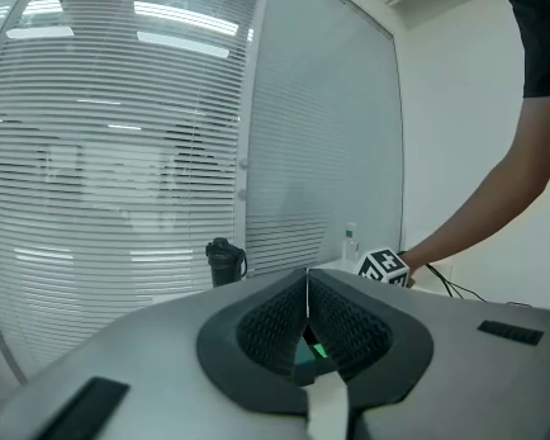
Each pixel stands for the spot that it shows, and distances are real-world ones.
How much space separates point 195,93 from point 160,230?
466 mm

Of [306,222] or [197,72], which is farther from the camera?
[306,222]

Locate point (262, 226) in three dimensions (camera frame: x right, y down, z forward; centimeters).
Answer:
(-4.6, 2.5, 73.8)

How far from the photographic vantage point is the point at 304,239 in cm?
83.2

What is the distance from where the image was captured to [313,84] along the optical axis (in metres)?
0.712

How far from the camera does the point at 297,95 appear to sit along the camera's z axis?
69.1 cm

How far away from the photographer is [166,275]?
24.74 inches

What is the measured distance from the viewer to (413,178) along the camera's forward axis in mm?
1135

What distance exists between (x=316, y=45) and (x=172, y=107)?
0.733 meters

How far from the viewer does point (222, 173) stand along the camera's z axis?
64.4cm

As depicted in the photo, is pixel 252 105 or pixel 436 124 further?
pixel 436 124

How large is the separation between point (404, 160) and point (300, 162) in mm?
926

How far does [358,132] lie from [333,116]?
18.6 centimetres

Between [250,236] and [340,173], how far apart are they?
511 mm

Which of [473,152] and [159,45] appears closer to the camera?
[159,45]

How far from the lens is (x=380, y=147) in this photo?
3.201ft

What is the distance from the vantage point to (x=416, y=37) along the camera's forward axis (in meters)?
0.851

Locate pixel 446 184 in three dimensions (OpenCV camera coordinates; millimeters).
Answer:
(1136, -190, 954)

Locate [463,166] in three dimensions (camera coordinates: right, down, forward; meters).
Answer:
(1.204, -0.290, 0.843)

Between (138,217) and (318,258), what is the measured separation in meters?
0.730

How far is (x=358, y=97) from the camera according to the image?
835mm
